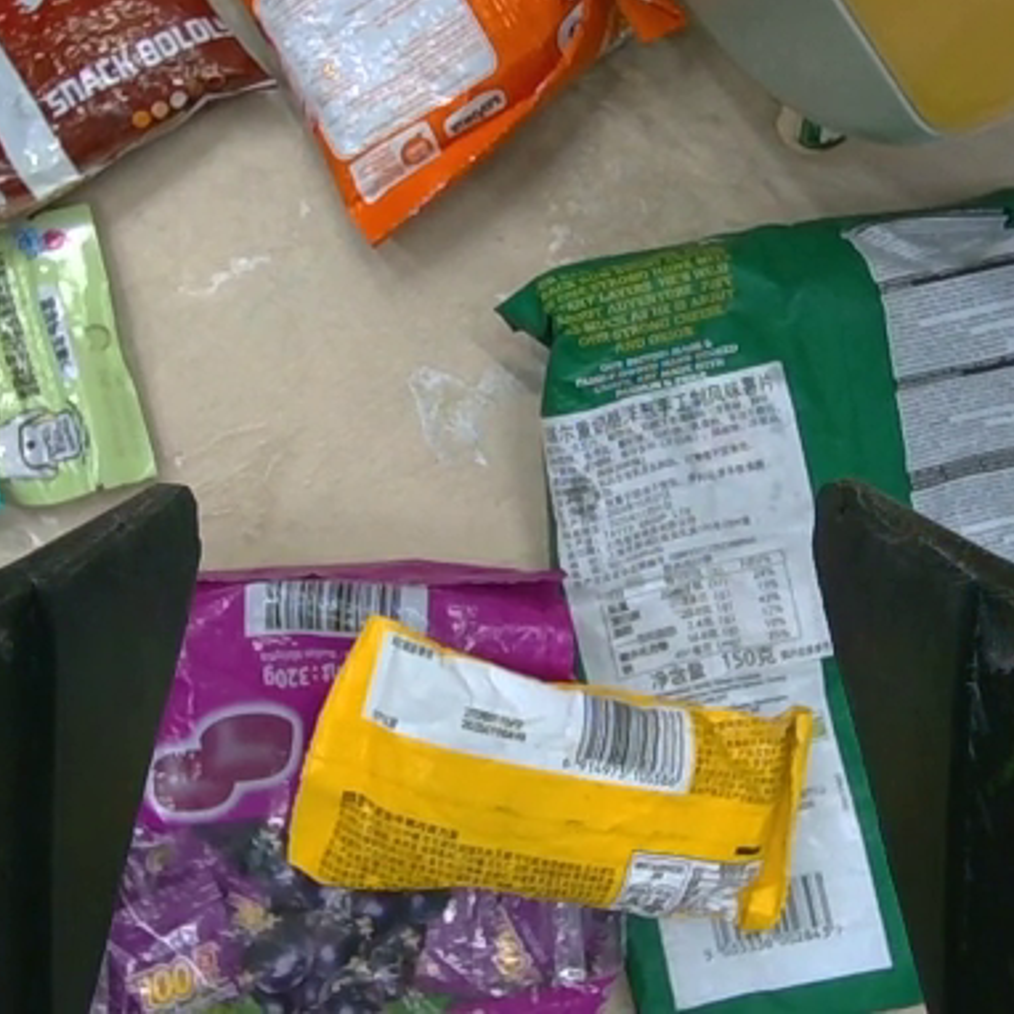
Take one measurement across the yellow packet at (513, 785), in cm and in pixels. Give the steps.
True size ~ 12.8 cm
Edge pixels: (311, 742), (789, 844)
Size in pixels = sqrt((789 - 311)**2 + (844 - 742)**2) = 489 px
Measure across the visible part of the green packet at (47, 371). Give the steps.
True size ~ 8.7 cm
Edge pixels: (10, 226), (80, 496)
Size in pixels = sqrt((80 - 10)**2 + (496 - 226)**2) = 279 px
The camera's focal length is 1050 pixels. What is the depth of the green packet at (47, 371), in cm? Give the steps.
Distance from the camera = focal length * true size / size in pixels = 1050 * 8.7 / 279 = 32.7 cm
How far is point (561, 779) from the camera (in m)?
0.25
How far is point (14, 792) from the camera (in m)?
0.10
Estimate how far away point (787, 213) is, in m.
0.35
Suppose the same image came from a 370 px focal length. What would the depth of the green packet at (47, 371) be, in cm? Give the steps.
Distance from the camera = focal length * true size / size in pixels = 370 * 8.7 / 279 = 11.5 cm
